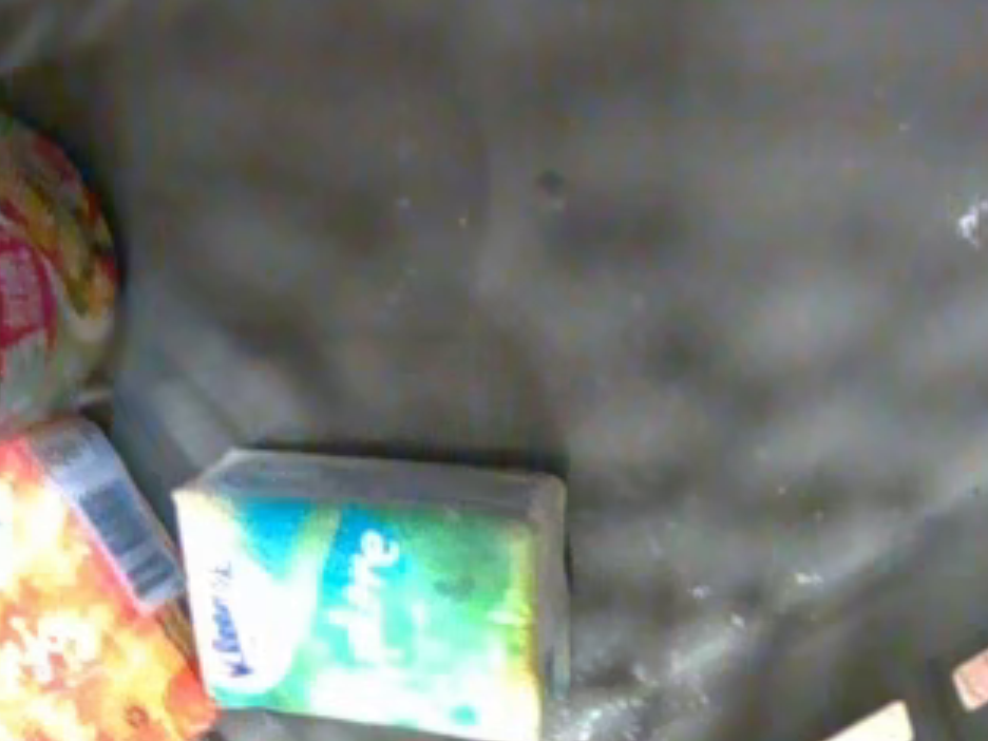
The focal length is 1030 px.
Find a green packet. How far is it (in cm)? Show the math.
Position in the image: (375, 565)
Opposite edges: (189, 574), (561, 614)
Size in pixels = sqrt((561 - 189)^2 + (614 - 574)^2) = 374 px
True size: about 7.4 cm
Depth = focal length * true size / size in pixels = 1030 * 7.4 / 374 = 20.4 cm
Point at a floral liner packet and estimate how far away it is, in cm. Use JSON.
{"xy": [23, 555], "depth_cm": 21.5}
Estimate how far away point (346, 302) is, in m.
0.211
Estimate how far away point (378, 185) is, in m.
0.202
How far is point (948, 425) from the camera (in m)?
0.194
